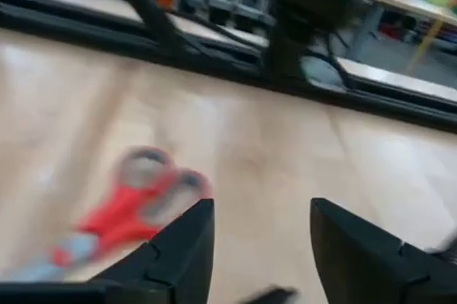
<question>How far must you still advance to be level with the red-handled scissors at x=157, y=189? A rough figure will do.</question>
<answer>about 12 cm</answer>
<question>Would the gripper have to move left or right to meet the red-handled scissors at x=157, y=189?</question>
<answer>left</answer>
